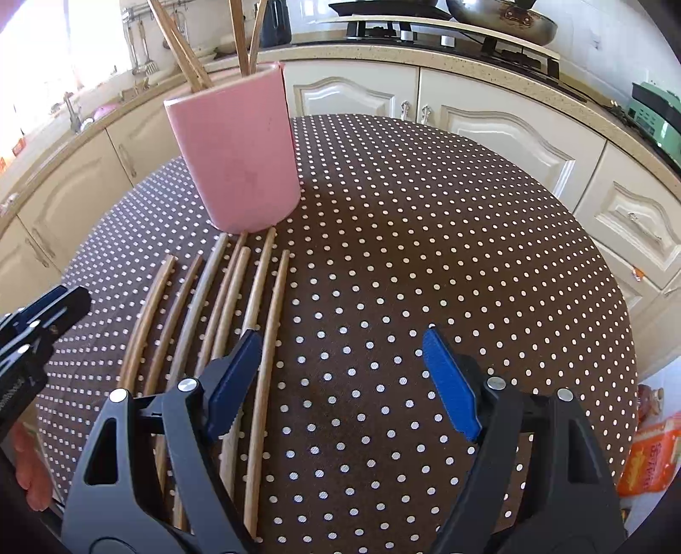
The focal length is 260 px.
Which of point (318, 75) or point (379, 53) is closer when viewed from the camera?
point (379, 53)

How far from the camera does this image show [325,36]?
84.8 centimetres

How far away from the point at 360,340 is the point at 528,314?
10.9cm

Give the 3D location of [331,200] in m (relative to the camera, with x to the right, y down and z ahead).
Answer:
(-0.009, -0.050, 0.209)

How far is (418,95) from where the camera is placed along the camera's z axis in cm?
45.9

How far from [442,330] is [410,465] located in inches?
2.95

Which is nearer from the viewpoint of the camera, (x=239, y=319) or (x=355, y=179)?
(x=239, y=319)

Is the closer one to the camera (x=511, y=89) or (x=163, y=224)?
(x=163, y=224)

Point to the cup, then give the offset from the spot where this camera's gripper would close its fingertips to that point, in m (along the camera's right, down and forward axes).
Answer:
(238, 149), offset (-0.064, -0.105, 0.011)

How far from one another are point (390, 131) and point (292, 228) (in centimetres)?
19.4

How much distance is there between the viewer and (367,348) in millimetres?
132

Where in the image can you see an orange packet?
(650, 455)

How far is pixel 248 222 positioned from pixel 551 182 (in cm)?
56.8

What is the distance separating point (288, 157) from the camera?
0.575 feet

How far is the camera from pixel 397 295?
151 millimetres

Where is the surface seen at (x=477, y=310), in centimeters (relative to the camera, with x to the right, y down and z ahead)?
(8.0, 2.8, 14.1)

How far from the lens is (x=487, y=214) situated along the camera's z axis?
19.2 centimetres

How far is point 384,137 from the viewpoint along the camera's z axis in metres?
0.28

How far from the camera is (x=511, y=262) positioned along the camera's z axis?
16.1cm
